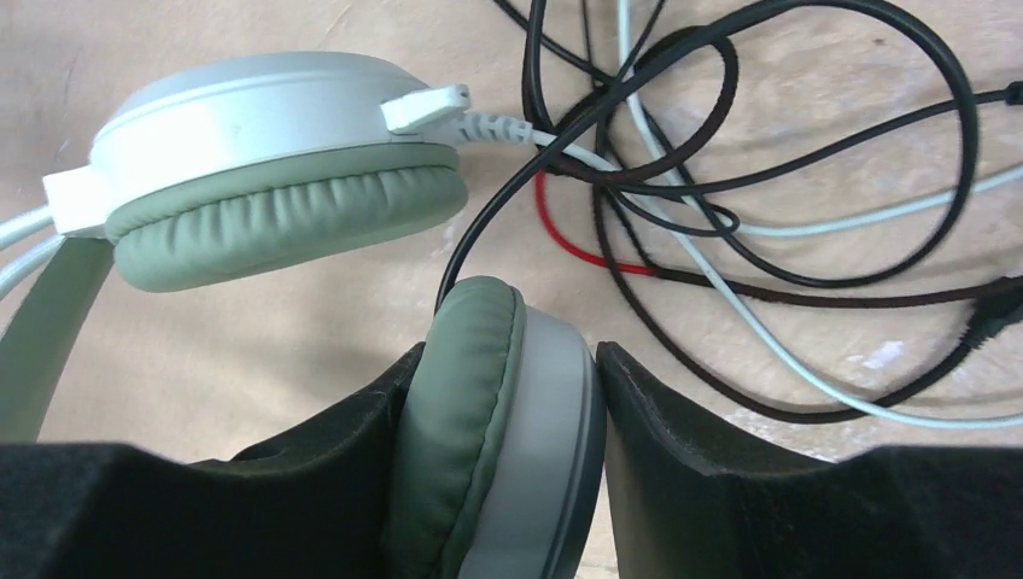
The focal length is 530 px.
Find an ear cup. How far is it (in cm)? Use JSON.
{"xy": [268, 216], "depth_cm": 11.7}
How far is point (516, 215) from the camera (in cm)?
22.7
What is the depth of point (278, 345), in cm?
26.8
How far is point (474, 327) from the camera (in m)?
0.111
